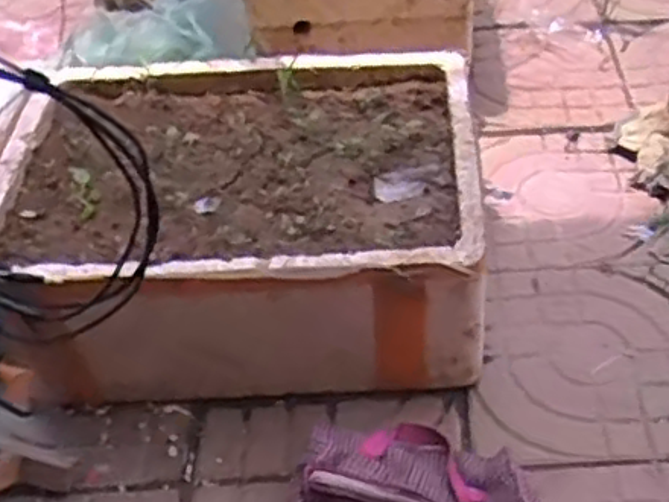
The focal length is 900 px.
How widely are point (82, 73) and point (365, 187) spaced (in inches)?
16.57

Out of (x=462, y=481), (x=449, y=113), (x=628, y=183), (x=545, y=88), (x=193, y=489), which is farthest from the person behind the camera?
(x=545, y=88)

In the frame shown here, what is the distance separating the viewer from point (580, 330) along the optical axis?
3.498 feet

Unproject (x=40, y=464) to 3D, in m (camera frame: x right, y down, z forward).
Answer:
(-0.318, 0.233, 1.009)

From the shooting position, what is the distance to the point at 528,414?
3.252 feet

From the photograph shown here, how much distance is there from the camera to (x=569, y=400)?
3.283 feet

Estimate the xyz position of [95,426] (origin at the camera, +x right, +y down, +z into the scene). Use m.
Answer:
(-0.274, 0.203, 1.064)

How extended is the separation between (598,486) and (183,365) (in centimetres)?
46.9

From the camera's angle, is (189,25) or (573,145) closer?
(189,25)

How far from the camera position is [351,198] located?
1027mm

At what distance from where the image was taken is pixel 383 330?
0.981m

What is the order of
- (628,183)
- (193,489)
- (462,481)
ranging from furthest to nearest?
(628,183) → (193,489) → (462,481)

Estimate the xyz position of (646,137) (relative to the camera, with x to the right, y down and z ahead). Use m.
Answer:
(0.450, -0.164, 1.266)

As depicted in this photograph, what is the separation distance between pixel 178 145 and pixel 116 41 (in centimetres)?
19.5

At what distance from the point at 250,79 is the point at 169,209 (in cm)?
23.6

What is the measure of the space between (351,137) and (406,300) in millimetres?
246

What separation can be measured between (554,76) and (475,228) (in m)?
0.606

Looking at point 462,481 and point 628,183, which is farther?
point 628,183

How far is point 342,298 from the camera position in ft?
3.083

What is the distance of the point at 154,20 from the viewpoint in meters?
1.223

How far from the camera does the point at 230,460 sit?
3.328ft

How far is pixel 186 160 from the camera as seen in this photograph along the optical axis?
3.526 feet

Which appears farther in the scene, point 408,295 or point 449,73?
point 449,73
